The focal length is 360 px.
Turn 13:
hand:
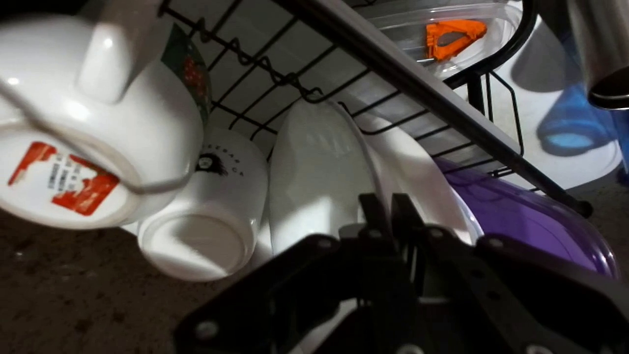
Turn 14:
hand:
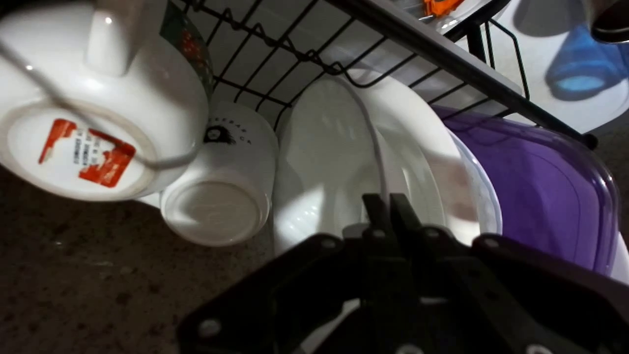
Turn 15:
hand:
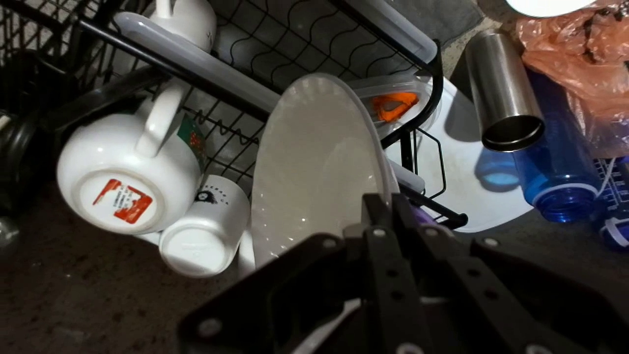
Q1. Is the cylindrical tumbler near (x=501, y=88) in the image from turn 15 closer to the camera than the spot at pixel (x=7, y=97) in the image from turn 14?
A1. no

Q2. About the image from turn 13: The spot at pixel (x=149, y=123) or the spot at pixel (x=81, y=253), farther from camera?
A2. the spot at pixel (x=81, y=253)

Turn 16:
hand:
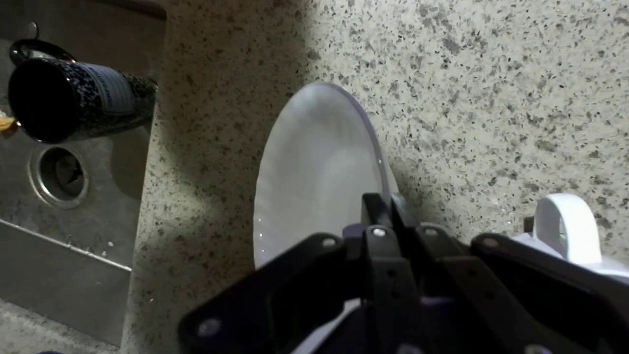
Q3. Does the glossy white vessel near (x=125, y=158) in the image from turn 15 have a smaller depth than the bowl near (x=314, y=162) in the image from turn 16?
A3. no

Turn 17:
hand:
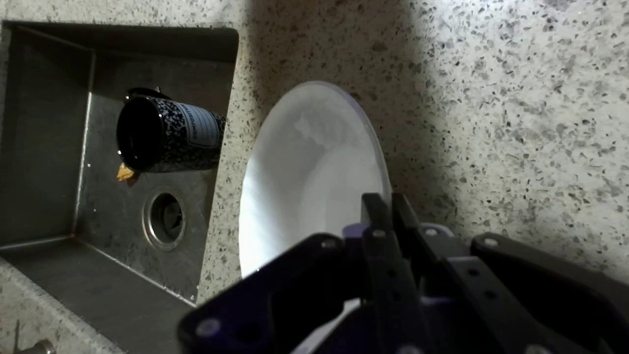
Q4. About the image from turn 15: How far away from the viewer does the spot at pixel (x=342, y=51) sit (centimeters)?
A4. 56.6 centimetres

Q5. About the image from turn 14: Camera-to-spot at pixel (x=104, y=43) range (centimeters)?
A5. 15.2 centimetres

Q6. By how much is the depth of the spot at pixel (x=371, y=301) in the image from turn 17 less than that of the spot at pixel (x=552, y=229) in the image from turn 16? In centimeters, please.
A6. 15.0 centimetres

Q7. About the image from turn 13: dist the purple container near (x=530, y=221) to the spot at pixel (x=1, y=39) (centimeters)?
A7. 30.2 centimetres

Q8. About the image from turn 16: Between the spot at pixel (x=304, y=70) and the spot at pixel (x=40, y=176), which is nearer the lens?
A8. the spot at pixel (x=304, y=70)

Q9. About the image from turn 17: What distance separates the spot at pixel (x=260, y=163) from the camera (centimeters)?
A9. 25.4 centimetres

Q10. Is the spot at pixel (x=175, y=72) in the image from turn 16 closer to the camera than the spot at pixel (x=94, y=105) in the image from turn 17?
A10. yes

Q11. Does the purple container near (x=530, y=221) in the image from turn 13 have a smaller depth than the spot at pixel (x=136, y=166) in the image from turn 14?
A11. no

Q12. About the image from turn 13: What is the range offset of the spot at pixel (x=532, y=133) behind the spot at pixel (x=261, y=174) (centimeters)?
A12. 29.9 centimetres

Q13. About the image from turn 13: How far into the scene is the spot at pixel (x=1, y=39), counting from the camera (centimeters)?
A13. 14.0 centimetres

